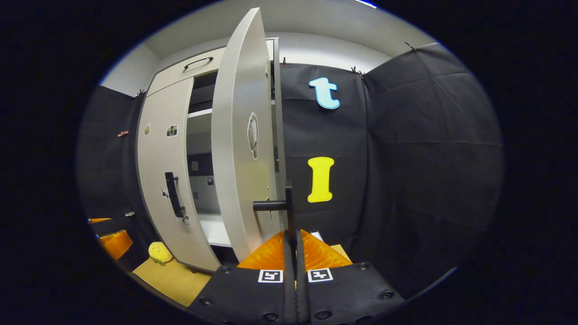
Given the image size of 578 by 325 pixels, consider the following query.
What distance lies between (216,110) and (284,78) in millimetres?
749

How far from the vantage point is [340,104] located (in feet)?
2.314

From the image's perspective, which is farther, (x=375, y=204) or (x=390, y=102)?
(x=375, y=204)

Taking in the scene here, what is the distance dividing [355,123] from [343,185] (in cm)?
40.3

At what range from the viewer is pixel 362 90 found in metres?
0.696

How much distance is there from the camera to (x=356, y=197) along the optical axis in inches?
30.67

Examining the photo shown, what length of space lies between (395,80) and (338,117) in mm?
406

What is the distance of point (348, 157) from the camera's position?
0.746 m

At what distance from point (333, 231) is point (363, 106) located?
88.9cm

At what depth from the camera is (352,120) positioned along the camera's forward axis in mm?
719

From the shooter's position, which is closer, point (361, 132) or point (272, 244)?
point (272, 244)

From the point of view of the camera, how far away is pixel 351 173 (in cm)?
75.8

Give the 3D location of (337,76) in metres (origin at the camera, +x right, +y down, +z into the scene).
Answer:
(0.290, -0.619, 0.685)

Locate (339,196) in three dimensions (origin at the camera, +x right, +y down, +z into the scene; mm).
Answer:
(284, 194, 772)

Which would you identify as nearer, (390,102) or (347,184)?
(390,102)

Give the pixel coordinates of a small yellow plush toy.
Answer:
(157, 253)

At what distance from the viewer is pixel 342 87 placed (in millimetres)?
694

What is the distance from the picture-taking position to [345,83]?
692mm
